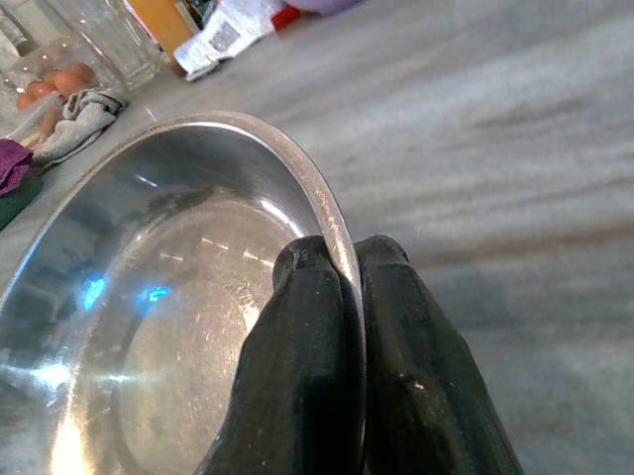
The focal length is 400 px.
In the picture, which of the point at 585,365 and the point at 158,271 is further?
the point at 158,271

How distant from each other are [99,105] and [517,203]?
52.0 centimetres

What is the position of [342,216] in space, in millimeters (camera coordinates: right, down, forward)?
(6, -4, 89)

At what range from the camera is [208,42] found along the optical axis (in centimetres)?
47.1

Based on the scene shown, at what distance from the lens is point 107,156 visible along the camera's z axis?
6.12 inches

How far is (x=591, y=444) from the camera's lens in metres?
0.080

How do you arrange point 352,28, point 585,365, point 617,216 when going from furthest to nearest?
point 352,28
point 617,216
point 585,365

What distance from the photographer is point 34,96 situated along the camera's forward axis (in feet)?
2.134

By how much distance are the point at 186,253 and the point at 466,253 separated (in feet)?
0.355

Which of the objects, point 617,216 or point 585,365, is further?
point 617,216

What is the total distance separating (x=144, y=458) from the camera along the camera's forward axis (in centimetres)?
13.4

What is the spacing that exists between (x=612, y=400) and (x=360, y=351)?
5.9 cm

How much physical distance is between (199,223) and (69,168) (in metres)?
0.362

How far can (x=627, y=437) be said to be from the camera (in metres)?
0.079

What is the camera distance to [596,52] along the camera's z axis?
0.546 feet

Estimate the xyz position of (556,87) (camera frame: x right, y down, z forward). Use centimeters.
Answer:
(9.9, -6.0, 16.2)

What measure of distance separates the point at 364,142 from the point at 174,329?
121 mm

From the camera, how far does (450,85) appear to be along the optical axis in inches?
7.90

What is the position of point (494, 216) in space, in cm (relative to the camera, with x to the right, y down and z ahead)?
(5.9, -0.5, 13.0)

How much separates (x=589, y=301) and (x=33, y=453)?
194 mm

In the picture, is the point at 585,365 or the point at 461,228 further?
the point at 461,228

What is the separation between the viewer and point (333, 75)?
0.280 m

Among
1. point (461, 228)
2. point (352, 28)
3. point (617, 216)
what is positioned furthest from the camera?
point (352, 28)
